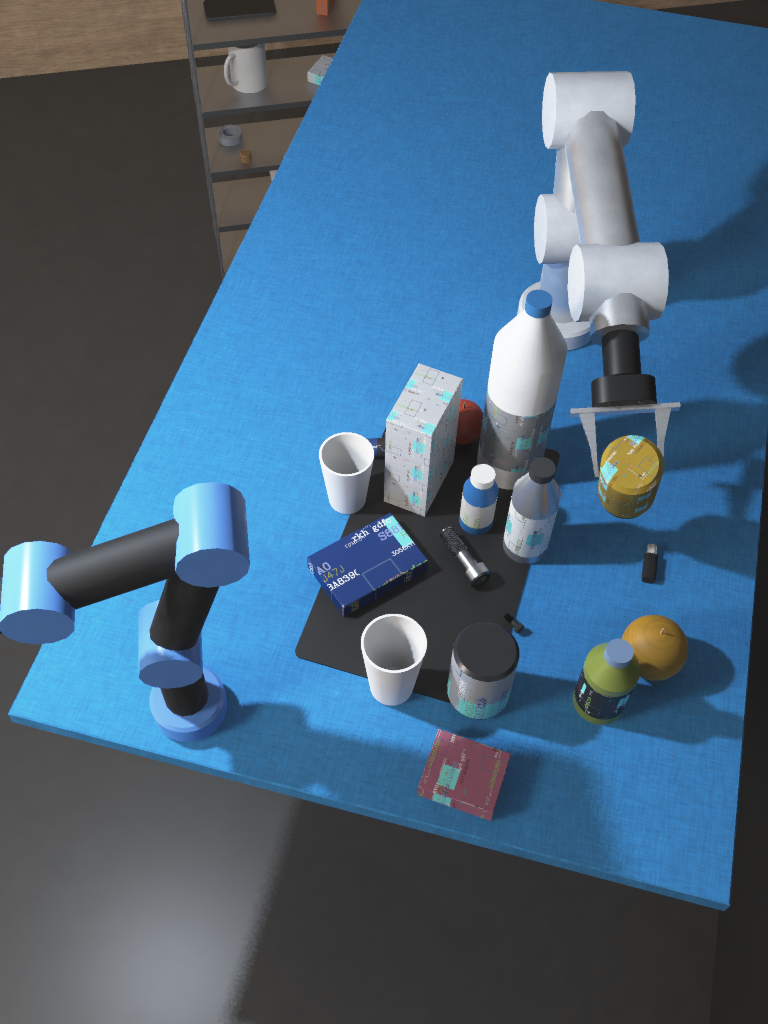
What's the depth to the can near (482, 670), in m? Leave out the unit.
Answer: 1.19
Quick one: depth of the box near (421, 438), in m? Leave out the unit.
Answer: 1.31
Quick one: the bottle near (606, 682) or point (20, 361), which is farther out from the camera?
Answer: point (20, 361)
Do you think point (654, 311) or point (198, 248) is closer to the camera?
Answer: point (654, 311)
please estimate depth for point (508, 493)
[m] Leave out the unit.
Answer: 1.46
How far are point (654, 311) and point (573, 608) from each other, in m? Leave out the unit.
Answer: 0.38
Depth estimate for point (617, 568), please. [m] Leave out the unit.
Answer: 1.40
